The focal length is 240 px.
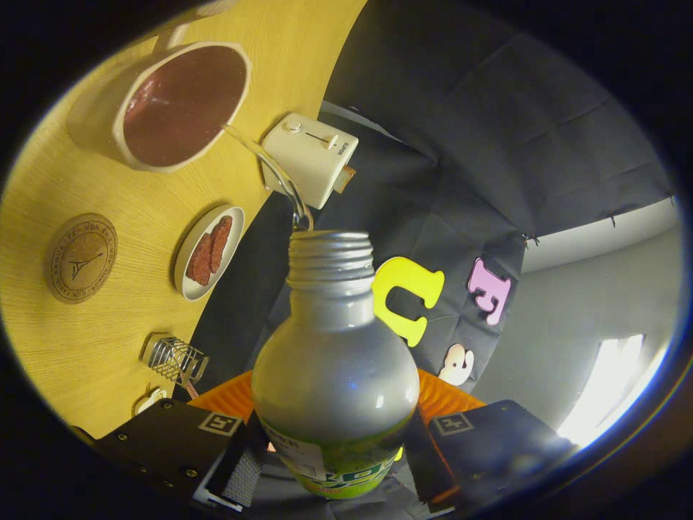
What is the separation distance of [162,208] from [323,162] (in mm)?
277

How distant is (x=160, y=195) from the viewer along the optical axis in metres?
0.190

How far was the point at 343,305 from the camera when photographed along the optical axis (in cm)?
7.7

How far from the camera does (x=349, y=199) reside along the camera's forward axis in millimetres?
828

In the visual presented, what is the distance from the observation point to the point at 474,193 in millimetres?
1100

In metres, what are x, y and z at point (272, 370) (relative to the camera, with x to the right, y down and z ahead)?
(-0.026, 0.045, 0.073)

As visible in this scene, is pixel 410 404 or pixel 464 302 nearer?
pixel 410 404

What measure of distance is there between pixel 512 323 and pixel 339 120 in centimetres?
225.3

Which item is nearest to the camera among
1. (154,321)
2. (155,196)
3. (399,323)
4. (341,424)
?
(341,424)

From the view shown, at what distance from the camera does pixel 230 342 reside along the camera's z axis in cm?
61.9

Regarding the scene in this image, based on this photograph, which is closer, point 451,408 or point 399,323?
point 451,408

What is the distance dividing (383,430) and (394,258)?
809mm

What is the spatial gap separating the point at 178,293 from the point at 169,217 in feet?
0.601

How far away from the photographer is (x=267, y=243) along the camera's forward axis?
697 mm

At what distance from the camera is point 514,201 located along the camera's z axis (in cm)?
101.6

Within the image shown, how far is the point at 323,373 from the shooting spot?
6.7 centimetres

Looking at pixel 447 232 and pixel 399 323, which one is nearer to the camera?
pixel 399 323

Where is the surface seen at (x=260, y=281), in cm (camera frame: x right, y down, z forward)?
(-25.6, 7.2, 67.6)

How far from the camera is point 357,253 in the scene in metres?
0.080

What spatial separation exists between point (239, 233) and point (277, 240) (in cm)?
23.8

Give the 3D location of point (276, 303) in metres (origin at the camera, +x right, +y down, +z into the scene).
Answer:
(-0.212, 0.151, 0.683)

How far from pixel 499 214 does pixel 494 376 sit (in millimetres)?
1515

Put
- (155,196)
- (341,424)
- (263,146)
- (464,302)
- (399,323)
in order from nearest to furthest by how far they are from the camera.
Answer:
(341,424), (155,196), (263,146), (399,323), (464,302)
